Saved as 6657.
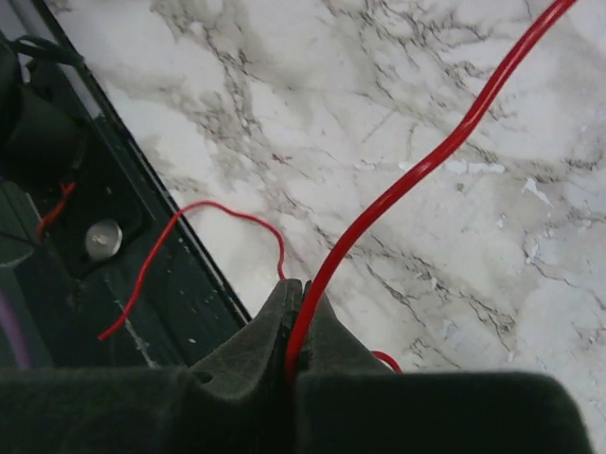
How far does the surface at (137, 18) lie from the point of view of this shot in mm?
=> 381 millimetres
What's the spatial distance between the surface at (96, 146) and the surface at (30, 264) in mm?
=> 101 millimetres
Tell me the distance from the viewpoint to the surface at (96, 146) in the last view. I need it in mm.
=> 351 millimetres
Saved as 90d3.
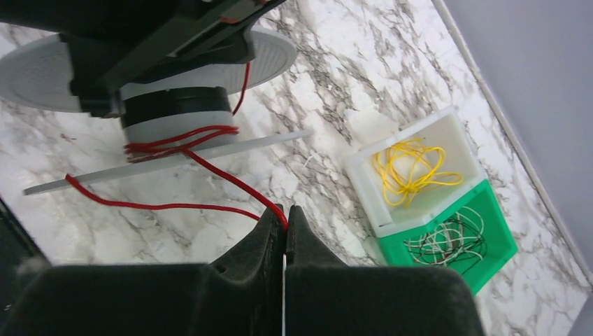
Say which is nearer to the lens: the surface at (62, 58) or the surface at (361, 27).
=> the surface at (62, 58)
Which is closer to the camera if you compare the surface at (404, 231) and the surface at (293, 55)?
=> the surface at (293, 55)
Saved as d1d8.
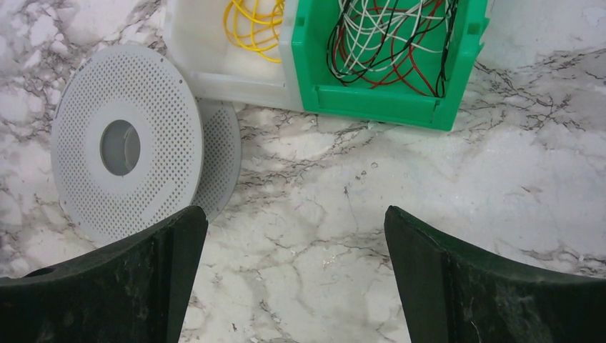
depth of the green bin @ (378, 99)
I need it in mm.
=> 234 millimetres
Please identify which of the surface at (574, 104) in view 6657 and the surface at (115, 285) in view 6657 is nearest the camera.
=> the surface at (574, 104) in view 6657
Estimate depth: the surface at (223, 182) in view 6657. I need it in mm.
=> 316 millimetres
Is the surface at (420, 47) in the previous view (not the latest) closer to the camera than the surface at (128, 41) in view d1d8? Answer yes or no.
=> no
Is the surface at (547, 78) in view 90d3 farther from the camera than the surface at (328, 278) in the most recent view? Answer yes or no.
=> yes
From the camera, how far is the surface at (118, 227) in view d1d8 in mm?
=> 300 millimetres
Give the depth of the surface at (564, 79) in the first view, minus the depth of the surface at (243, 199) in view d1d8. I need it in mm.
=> -67 millimetres
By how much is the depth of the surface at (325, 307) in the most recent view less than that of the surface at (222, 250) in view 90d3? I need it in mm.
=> 64 millimetres
